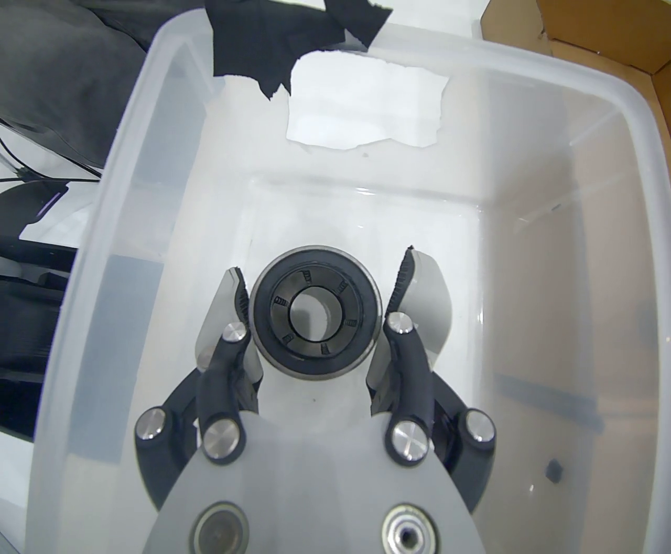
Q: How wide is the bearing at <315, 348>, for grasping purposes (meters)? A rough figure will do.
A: Somewhere near 0.05m.
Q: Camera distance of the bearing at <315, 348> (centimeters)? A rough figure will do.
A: Estimated at 10cm.
